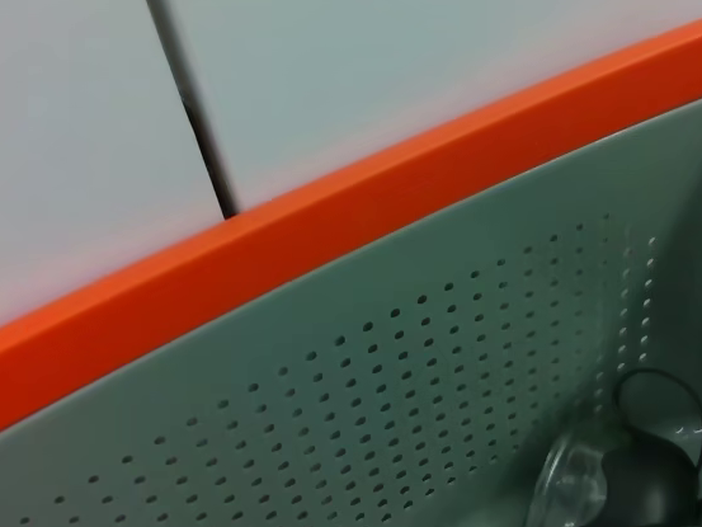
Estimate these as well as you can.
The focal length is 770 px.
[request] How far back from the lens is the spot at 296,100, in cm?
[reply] 20.6
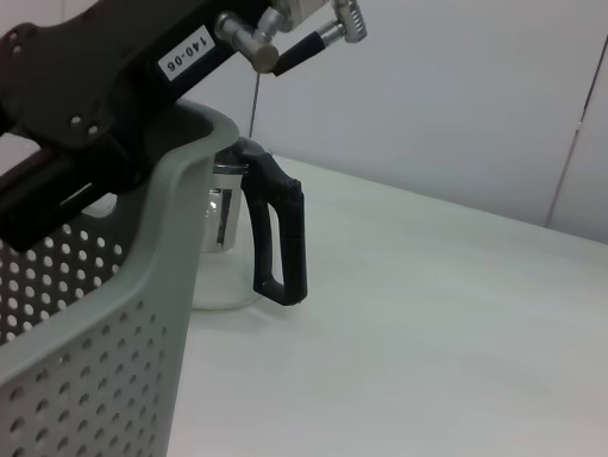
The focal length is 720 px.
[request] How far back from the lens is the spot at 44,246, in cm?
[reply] 35.4
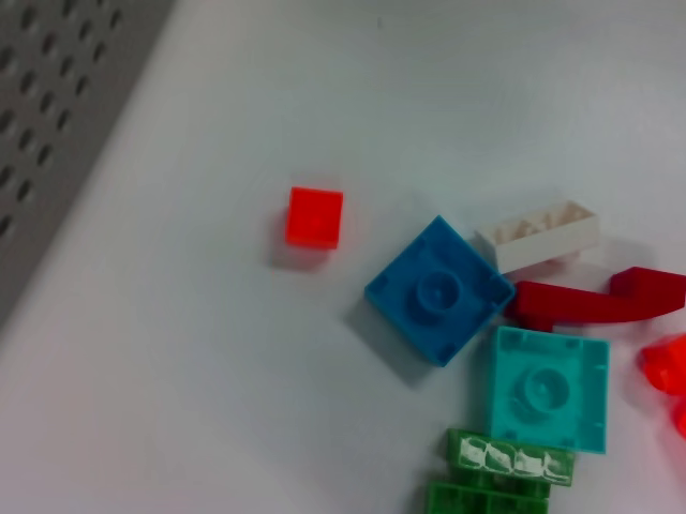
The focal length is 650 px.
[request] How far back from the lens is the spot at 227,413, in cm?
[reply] 18.9
